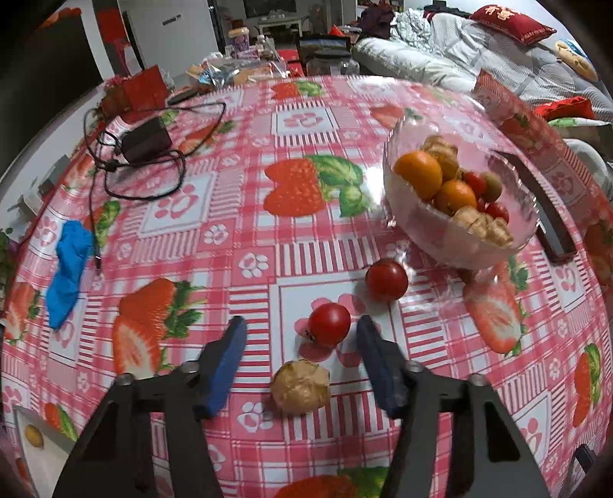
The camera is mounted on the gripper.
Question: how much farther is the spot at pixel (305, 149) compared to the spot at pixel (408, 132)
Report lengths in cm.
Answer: 7.2 cm

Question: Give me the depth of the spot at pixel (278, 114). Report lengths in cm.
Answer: 25.7 cm

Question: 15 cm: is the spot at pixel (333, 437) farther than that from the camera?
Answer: no

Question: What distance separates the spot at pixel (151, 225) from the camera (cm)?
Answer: 17.8 cm

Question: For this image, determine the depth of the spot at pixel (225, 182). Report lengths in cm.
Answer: 19.4 cm

